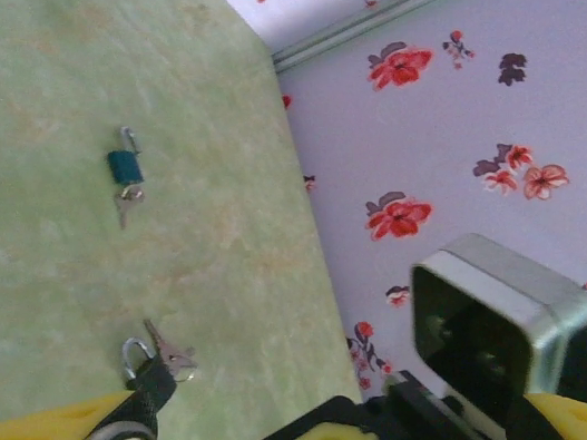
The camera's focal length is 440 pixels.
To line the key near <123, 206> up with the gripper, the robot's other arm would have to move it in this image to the right.
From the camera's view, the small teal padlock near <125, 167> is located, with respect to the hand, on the left.
